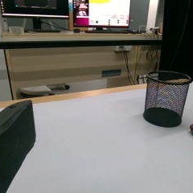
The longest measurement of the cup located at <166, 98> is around 125 mm.
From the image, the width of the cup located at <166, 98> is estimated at 76 mm.
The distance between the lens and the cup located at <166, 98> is 340 mm.
